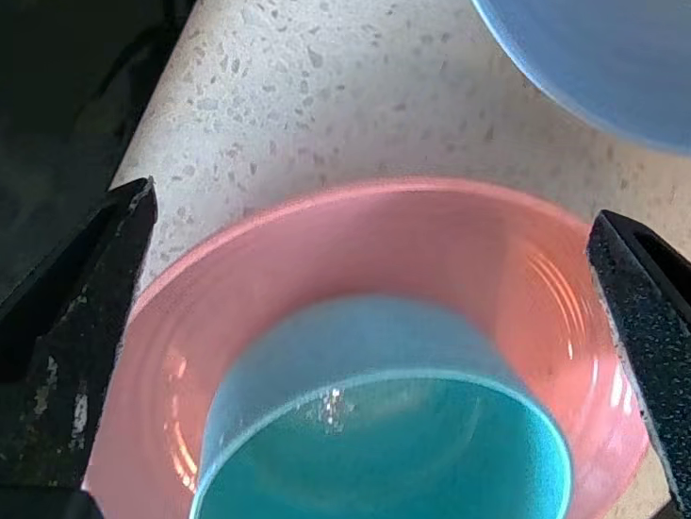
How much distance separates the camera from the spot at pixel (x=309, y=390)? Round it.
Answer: about 15cm
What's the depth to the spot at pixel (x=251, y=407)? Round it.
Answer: about 16cm
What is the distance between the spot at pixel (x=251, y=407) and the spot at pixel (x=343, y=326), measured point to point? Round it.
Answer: about 3cm
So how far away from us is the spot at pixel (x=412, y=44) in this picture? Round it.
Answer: about 17cm
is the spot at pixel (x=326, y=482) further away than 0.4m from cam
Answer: nope
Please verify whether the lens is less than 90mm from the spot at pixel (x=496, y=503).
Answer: nope
